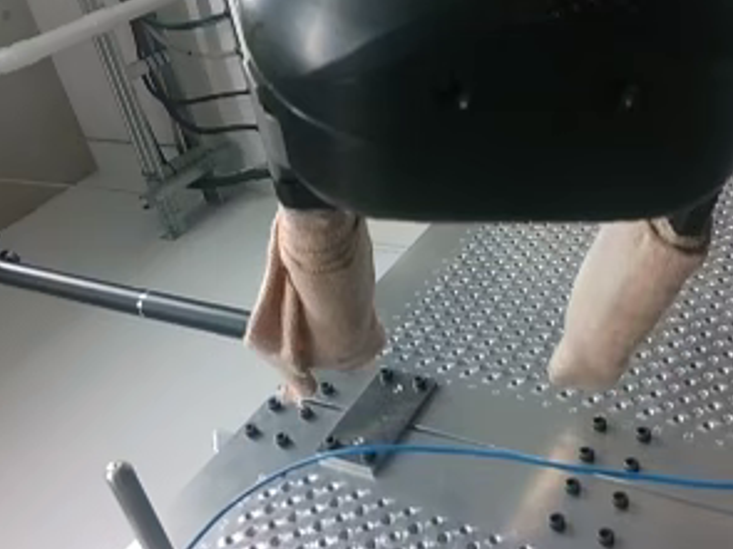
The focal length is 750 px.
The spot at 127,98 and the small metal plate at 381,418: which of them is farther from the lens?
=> spot at 127,98
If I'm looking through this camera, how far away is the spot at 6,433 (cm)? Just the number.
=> 185.7
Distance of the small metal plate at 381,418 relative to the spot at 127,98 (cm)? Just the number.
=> 196.8
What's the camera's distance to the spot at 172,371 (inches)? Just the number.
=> 76.8
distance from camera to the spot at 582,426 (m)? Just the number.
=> 0.518
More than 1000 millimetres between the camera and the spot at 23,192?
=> Yes.
